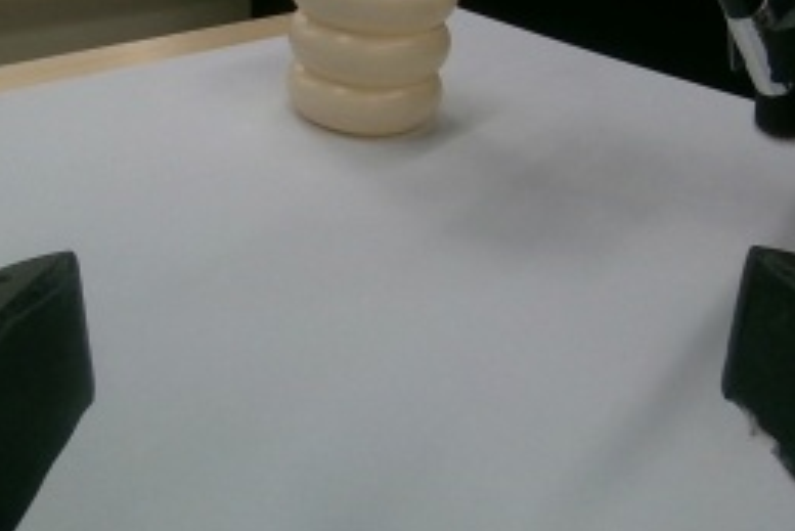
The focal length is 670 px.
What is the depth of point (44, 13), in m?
1.517
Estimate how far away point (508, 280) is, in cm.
30.3
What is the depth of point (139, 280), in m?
0.282
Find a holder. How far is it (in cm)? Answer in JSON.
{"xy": [376, 35], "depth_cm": 38.1}
